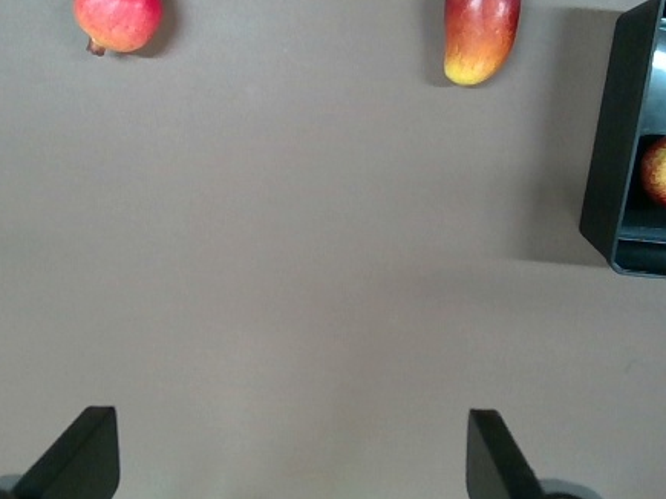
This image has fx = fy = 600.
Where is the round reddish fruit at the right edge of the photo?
In the dark container
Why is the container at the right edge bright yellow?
It isn't yellow; it's dark, nearly black.
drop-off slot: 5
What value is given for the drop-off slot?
The drop-off slot is 5.
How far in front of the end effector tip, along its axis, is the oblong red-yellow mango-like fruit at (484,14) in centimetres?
about 37.2 centimeters
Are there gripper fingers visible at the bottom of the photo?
Yes, two dark gripper fingers are visible there.
